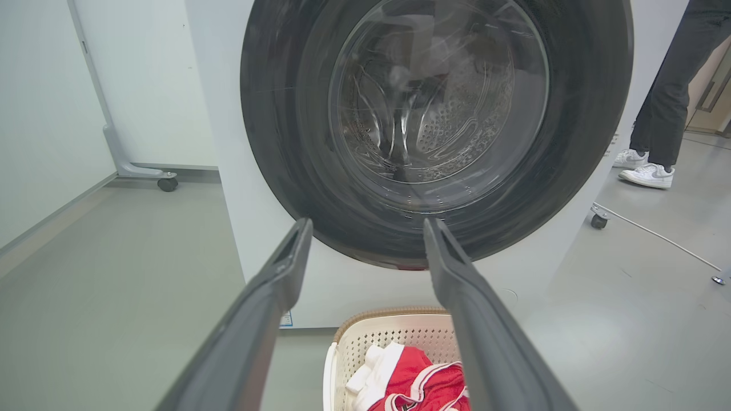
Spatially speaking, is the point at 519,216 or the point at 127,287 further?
the point at 127,287

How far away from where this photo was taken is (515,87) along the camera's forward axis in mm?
391

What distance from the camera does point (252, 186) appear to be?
41.0cm

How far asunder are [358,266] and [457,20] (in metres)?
0.394

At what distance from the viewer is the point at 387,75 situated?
0.379 meters

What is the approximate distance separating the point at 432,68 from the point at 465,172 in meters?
0.172

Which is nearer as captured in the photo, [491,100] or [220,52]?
[220,52]

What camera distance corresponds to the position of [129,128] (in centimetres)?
106.3

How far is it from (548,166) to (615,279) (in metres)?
0.748

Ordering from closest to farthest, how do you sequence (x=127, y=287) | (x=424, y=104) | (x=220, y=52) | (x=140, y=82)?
(x=220, y=52)
(x=424, y=104)
(x=127, y=287)
(x=140, y=82)

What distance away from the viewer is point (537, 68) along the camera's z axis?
1.195ft

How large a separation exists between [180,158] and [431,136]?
1134 millimetres

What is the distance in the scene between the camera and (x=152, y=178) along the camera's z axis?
1.139 meters

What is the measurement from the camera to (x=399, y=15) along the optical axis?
32.4 cm

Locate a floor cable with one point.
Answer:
(657, 234)

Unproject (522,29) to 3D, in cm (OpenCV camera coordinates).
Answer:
(19.3, -23.2, 33.4)

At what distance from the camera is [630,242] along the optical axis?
1068 millimetres

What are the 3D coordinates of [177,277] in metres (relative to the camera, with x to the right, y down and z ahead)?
(-0.502, 0.160, 0.734)
